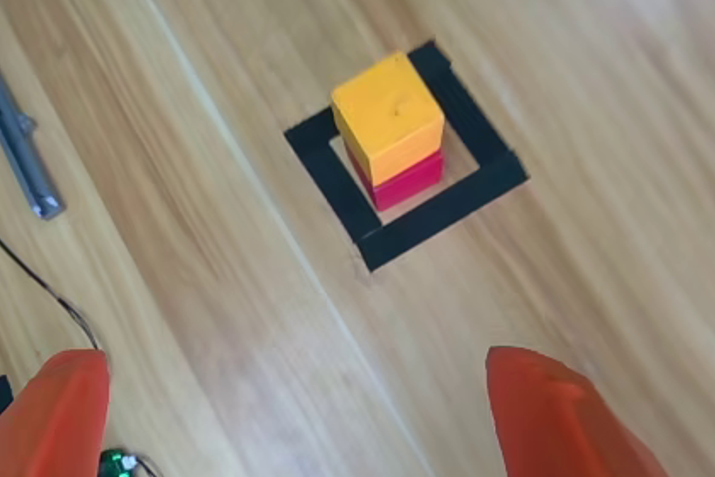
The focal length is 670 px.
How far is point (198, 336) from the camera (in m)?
0.40
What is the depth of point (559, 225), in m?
0.36
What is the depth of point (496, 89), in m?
0.38
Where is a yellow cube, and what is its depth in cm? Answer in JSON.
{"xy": [387, 114], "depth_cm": 31.0}
